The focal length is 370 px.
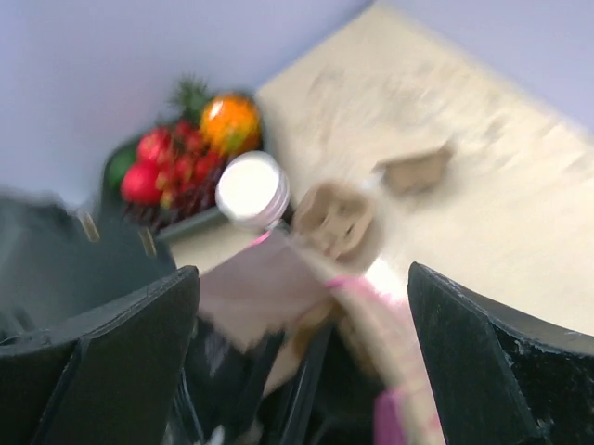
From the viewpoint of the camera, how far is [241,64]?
74.0 centimetres

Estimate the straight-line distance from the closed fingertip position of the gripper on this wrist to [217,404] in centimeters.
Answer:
10.1

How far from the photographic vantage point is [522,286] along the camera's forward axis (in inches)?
17.92

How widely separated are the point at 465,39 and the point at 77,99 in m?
0.67

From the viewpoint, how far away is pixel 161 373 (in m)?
0.11

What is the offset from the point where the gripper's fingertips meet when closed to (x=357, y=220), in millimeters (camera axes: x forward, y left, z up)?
(391, -80, 30)

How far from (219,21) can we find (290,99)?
18.7 cm

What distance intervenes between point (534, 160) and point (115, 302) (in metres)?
0.57

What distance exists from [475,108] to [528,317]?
0.58 m

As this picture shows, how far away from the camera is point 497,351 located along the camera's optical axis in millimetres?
80

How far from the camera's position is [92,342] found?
0.250ft

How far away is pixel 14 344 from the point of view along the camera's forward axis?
70mm

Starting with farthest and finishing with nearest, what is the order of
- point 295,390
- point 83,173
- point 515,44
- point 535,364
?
point 83,173
point 515,44
point 295,390
point 535,364

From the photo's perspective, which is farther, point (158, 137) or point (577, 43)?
point (158, 137)

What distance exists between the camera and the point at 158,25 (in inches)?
24.15

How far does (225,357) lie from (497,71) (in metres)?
0.61

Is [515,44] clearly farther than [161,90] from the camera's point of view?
No

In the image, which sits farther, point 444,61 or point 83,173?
point 83,173

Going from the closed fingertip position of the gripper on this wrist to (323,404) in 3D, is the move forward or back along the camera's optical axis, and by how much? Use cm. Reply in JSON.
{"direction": "forward", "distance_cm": 6.1}

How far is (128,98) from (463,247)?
635 mm

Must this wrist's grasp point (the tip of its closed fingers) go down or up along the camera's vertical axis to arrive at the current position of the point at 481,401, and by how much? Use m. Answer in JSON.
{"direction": "down", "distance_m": 0.024}

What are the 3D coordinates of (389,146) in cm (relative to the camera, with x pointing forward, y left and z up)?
(60.3, -14.0, 13.6)

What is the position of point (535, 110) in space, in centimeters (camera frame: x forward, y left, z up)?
(54.5, -35.0, 17.7)

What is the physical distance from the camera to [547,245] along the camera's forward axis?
46.6cm

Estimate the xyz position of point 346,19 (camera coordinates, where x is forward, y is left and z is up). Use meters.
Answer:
(0.783, -0.091, 0.453)

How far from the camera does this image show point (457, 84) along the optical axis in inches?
23.95

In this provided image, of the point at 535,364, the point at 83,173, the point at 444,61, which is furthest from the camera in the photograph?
the point at 83,173
